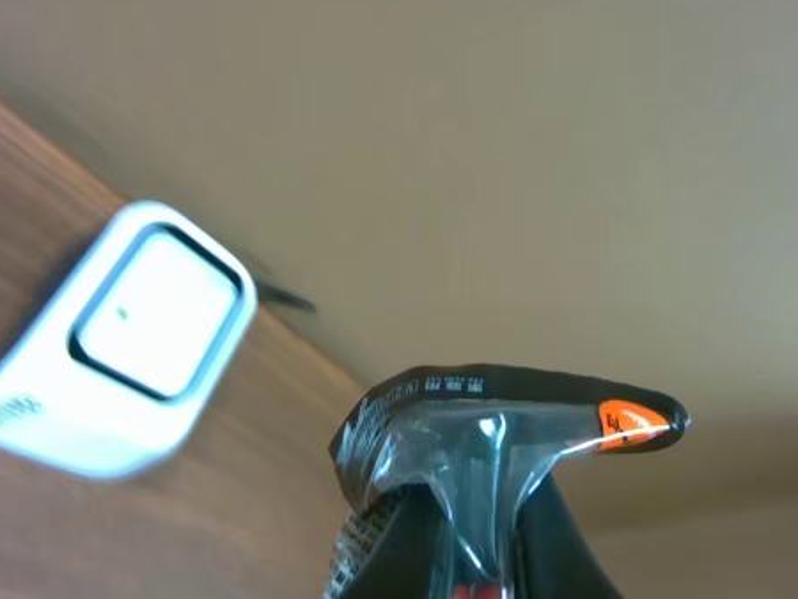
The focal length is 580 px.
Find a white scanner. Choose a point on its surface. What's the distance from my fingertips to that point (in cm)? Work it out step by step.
Where the fingertips would meet: pixel (480, 484), depth ≈ 9.5 cm
White scanner: pixel (89, 397), depth ≈ 26.8 cm
Forward = object depth − fingertip depth = 26.8 − 9.5 = 17.3 cm
Right of the fingertips ≈ -18.6 cm
Down from the fingertips ≈ 2.1 cm
Total distance = √(forward² + right² + down²) = √(17.3² + (-18.6)² + 2.1²) = 25.5 cm
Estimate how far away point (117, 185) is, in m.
0.399
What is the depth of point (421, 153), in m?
0.383
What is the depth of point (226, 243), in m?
0.441
